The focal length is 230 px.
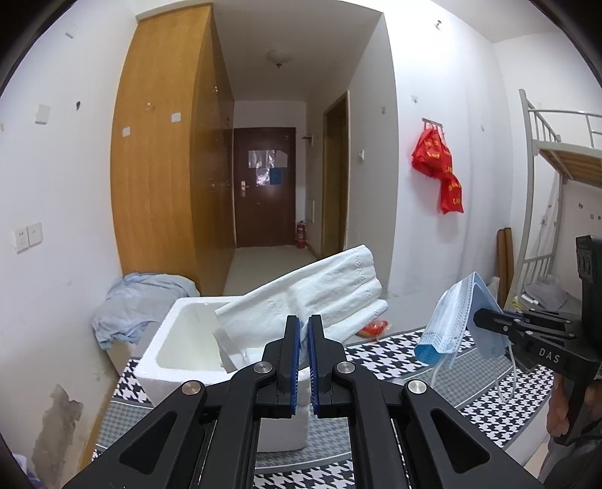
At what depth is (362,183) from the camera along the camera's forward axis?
1.820 meters

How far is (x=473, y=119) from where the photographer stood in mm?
1263

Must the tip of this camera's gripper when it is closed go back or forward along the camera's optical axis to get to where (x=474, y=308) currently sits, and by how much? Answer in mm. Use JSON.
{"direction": "forward", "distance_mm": 46}

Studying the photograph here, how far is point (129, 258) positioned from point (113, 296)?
1.017 feet

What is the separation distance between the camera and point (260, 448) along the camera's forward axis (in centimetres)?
22.7

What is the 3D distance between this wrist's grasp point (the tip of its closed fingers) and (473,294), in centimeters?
16.4

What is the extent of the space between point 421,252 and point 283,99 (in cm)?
339.1

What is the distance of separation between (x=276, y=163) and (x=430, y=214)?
285.2 centimetres

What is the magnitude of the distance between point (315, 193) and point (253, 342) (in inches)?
130.22

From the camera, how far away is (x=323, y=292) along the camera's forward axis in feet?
0.447

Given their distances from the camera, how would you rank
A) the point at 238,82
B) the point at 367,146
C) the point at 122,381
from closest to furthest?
the point at 122,381 < the point at 367,146 < the point at 238,82

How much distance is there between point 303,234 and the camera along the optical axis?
3.892 meters

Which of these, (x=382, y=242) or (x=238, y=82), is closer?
(x=382, y=242)

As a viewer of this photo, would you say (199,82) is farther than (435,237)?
No

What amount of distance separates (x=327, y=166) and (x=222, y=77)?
1684 mm

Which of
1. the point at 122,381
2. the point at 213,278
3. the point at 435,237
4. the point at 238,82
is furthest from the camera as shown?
the point at 238,82

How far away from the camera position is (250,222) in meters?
3.819

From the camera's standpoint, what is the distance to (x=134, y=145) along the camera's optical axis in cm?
101.5

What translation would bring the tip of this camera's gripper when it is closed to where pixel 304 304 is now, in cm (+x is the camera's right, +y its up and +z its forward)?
(0.1, 1.0, -0.2)

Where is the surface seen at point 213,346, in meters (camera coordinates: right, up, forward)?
(-0.144, -0.137, 0.336)

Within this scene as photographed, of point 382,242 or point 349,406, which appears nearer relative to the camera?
point 349,406

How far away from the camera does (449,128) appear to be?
4.133ft

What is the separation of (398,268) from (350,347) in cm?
121.6

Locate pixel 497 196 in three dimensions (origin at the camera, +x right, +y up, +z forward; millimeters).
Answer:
(1840, 618, 1545)

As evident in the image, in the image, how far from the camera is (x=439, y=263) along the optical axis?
62.82 inches

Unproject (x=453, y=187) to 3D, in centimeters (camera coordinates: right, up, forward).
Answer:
(105.9, 51.6, 131.5)

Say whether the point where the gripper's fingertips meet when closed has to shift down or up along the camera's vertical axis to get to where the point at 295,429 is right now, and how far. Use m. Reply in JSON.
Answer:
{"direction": "down", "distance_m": 0.159}
